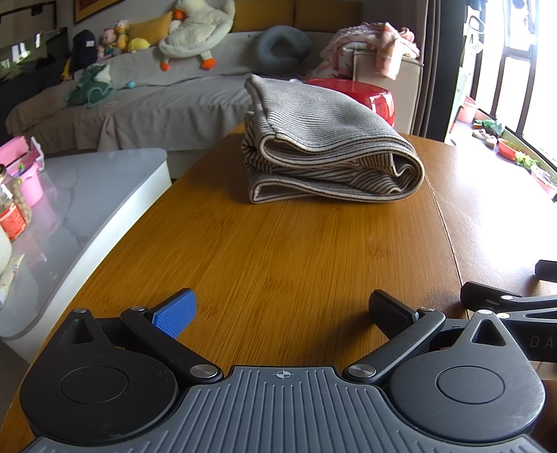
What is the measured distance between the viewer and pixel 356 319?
0.145 metres

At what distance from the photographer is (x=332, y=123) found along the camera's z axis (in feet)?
0.802

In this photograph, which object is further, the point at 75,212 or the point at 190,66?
the point at 190,66

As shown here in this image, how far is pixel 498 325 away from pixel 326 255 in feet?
0.415

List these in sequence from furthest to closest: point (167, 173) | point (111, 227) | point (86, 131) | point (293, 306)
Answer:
point (86, 131), point (167, 173), point (111, 227), point (293, 306)

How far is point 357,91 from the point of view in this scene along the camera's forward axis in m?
0.548

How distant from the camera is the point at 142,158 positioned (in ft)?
1.965

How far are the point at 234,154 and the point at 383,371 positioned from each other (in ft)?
0.956

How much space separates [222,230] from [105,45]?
2.378 meters

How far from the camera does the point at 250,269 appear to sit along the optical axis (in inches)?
6.91

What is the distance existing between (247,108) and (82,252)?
0.751m

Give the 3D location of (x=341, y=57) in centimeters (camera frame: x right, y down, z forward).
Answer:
(21.5, -58.8, 78.3)

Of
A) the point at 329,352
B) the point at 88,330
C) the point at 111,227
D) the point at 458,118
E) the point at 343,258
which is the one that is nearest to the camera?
the point at 88,330

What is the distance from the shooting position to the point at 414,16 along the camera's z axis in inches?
29.09

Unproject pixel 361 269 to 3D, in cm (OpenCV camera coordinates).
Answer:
(5.6, 2.9, 17.4)

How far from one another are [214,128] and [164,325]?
97.7 cm

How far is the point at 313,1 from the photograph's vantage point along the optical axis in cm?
115.6

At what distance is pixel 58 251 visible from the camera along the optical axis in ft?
1.135

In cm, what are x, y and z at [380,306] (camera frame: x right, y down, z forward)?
(4.9, 3.8, 11.8)

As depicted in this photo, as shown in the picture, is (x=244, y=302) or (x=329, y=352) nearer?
(x=329, y=352)

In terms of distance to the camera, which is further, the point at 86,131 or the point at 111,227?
the point at 86,131

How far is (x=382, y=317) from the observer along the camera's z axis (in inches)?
4.60

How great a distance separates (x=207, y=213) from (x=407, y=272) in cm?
16.5
